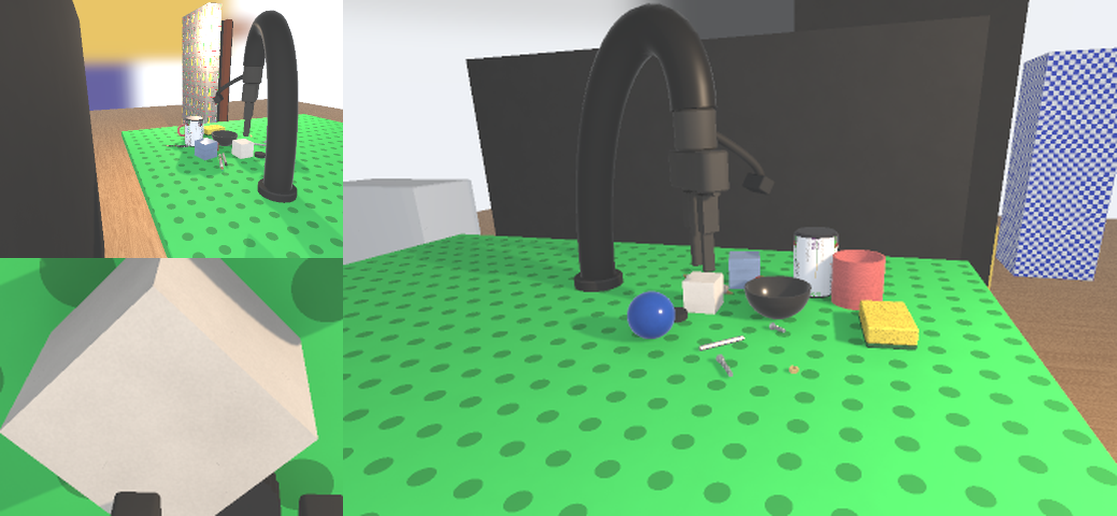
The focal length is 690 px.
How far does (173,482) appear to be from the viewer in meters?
0.165

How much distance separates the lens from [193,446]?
0.160 meters

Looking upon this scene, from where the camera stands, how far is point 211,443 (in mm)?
159

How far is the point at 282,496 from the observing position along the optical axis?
0.757 feet
